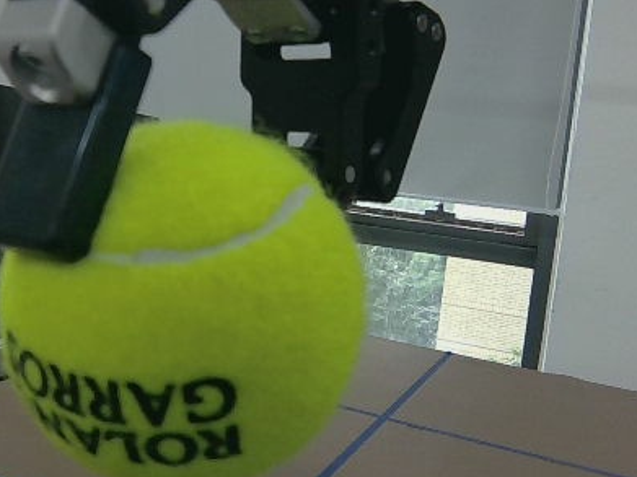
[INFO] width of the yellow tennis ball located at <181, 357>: 6.1cm.
